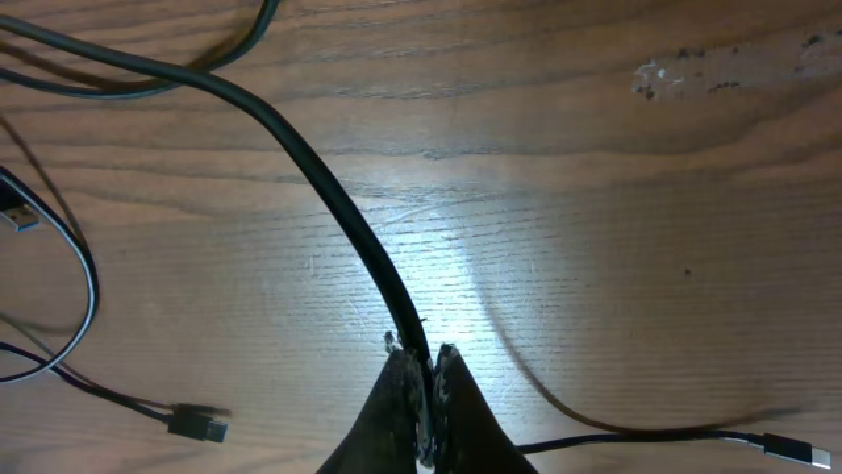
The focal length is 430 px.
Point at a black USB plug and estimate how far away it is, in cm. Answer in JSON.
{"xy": [194, 425], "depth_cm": 29.1}
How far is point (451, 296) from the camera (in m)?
0.22
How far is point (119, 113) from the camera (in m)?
0.20
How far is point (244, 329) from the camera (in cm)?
25.1
